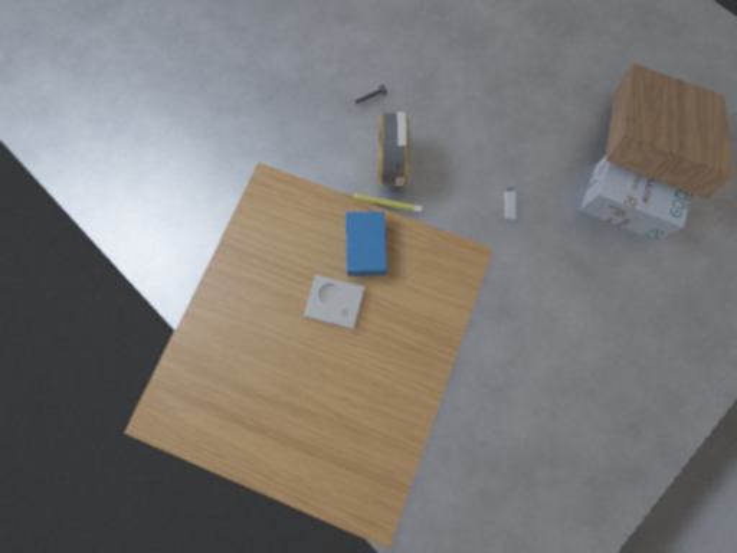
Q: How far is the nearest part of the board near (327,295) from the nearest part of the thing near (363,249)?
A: 0.9cm
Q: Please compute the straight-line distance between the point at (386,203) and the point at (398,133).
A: 9.3cm
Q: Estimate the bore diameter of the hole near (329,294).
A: 2.6cm
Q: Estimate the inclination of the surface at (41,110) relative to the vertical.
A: 90 degrees
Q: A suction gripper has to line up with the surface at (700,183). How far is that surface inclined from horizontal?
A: 67 degrees
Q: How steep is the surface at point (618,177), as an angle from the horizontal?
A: 0 degrees
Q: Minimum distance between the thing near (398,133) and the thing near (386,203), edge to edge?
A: 1.7cm
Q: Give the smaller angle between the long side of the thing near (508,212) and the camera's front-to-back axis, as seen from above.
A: 4 degrees
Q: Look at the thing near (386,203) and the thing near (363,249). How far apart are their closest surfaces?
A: 1.6cm
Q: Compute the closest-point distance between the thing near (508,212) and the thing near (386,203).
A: 10.3cm
